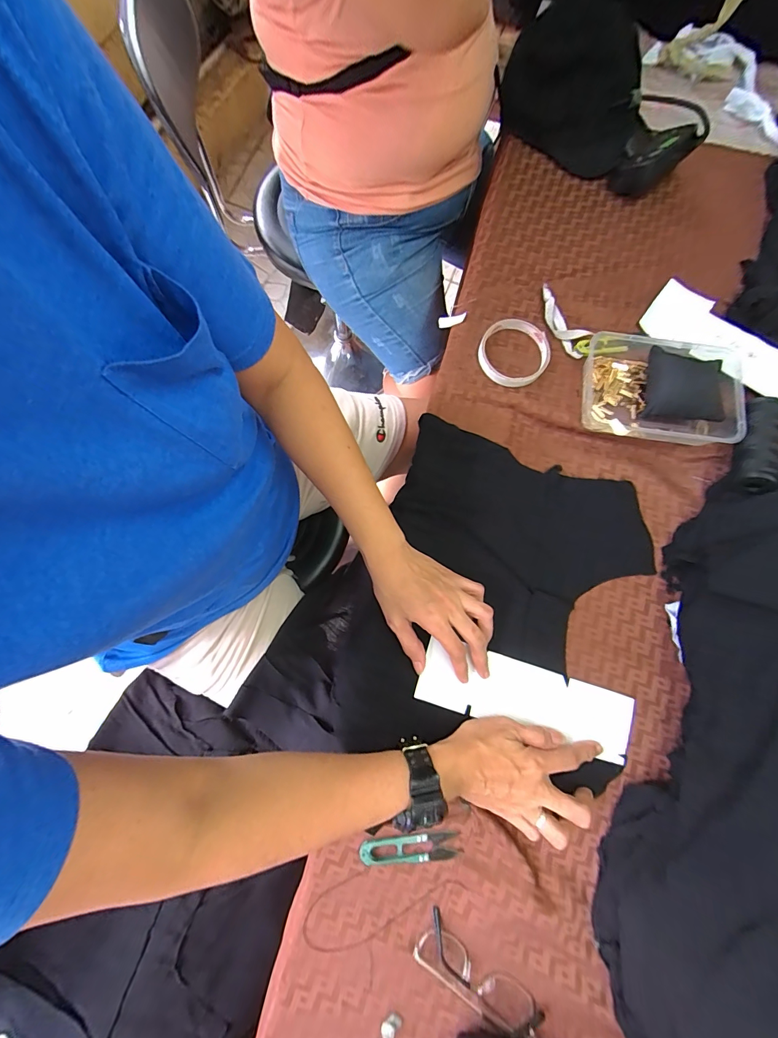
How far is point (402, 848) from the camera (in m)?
0.368
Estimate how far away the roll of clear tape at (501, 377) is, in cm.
44.6
